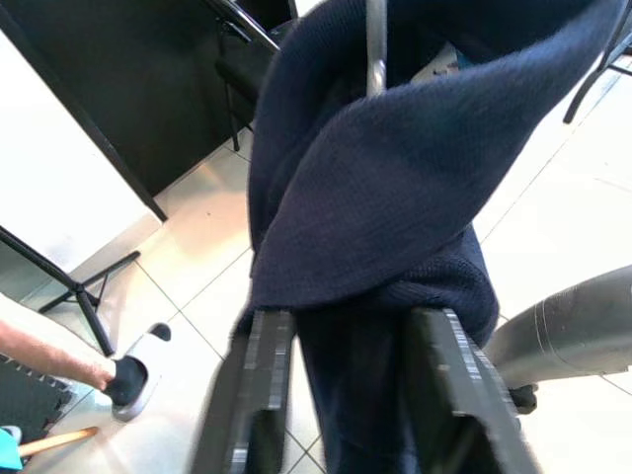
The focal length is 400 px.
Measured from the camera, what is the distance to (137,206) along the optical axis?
1183 mm

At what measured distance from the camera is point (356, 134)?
0.076m

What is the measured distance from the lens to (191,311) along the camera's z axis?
106.2 cm

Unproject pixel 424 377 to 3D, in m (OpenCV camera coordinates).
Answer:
(0.020, 0.026, 0.074)

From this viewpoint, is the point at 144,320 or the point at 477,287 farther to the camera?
the point at 144,320

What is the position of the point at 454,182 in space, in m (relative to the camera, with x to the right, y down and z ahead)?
(0.025, -0.010, 0.075)

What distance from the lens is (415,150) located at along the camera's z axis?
0.238ft

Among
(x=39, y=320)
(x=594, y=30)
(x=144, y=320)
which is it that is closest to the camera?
(x=594, y=30)

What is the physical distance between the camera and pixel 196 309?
3.492ft

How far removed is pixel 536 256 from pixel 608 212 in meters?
0.249

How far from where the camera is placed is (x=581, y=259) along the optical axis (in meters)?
1.002

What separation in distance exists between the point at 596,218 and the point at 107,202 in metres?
1.339

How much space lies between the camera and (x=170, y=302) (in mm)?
1085

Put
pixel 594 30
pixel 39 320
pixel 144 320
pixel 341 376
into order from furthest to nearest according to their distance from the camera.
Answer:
pixel 144 320
pixel 39 320
pixel 341 376
pixel 594 30

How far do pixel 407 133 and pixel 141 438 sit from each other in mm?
1047

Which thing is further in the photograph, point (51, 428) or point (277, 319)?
point (51, 428)

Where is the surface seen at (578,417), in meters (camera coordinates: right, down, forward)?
(0.524, 0.364, 0.804)

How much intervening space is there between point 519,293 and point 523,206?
11.37 inches

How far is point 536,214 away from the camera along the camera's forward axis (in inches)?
43.61

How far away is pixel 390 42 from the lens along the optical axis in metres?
0.099

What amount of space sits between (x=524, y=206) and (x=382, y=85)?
3.904ft

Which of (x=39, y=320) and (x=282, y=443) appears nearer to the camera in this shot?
(x=282, y=443)

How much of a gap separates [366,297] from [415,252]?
14mm
